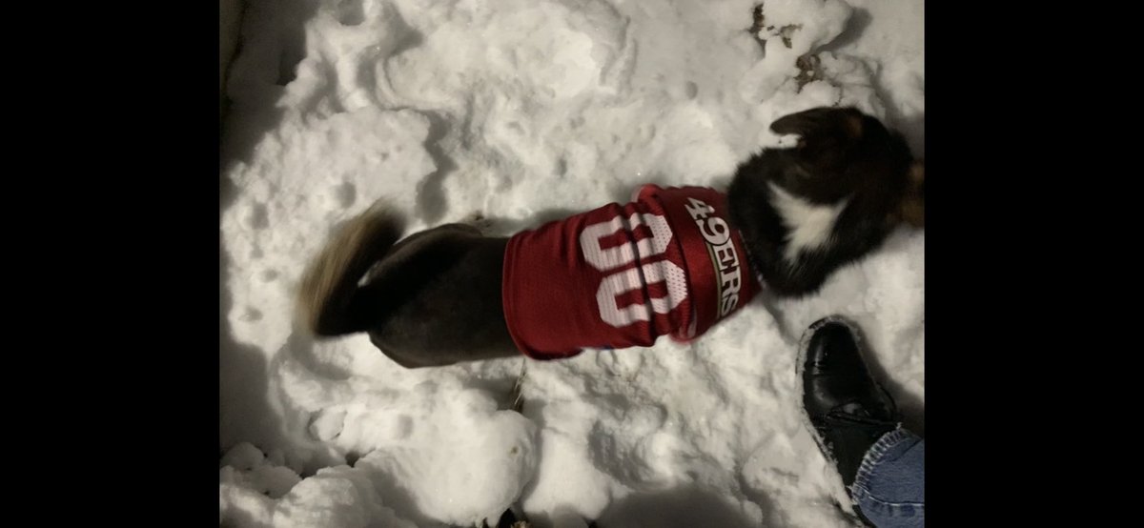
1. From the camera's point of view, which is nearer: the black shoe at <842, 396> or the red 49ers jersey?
the red 49ers jersey
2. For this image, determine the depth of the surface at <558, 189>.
102.4cm
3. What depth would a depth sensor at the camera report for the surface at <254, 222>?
90.7cm
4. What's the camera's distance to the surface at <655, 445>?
101.6cm
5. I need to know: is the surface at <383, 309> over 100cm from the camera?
nope
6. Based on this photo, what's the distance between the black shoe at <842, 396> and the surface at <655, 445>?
26.4cm
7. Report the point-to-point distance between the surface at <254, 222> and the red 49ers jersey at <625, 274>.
45.9cm
